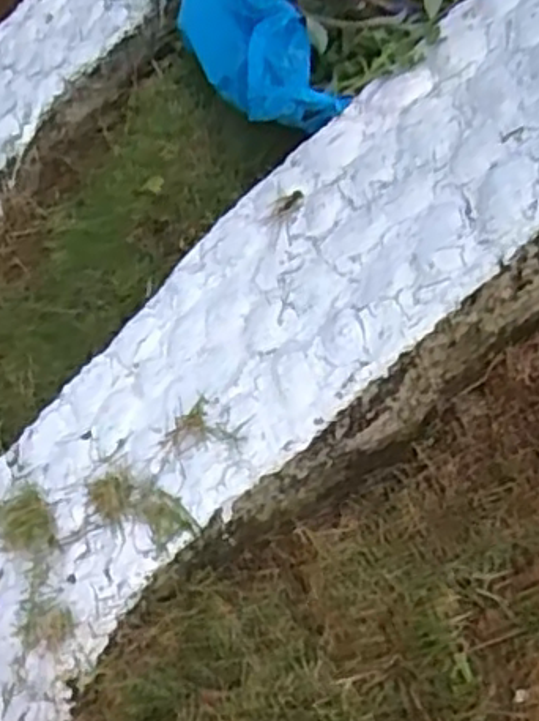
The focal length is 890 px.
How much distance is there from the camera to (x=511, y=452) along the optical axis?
59.0cm

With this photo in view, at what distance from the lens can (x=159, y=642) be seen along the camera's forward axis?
0.549 metres

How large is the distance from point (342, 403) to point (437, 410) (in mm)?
80

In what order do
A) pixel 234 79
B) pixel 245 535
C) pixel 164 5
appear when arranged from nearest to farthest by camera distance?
pixel 245 535 → pixel 234 79 → pixel 164 5

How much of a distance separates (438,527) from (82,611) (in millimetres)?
235

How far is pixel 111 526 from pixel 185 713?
12.6 cm

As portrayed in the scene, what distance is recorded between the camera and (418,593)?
57.5 cm

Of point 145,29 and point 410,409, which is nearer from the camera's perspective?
point 410,409

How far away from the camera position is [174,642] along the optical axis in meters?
0.549

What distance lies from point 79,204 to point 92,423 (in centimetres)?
29.1

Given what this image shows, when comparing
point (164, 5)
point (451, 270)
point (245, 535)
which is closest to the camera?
point (451, 270)

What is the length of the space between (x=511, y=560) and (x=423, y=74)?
30.5 centimetres

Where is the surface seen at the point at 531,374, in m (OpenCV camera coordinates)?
(0.166, 0.011, 0.595)

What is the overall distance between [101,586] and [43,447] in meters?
0.119

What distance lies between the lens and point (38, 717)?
1.774ft

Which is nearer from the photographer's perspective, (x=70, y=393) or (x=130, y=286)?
(x=70, y=393)

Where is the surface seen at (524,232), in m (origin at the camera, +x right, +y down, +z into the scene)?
(0.137, -0.068, 0.513)

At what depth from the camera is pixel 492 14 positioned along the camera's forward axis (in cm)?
58.0

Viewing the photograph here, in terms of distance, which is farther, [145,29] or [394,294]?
[145,29]

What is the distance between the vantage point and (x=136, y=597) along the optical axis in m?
0.549

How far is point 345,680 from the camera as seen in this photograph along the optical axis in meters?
0.530

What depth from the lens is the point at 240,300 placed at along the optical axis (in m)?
0.587

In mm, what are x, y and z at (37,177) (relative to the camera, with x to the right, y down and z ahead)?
(-223, -174, 854)
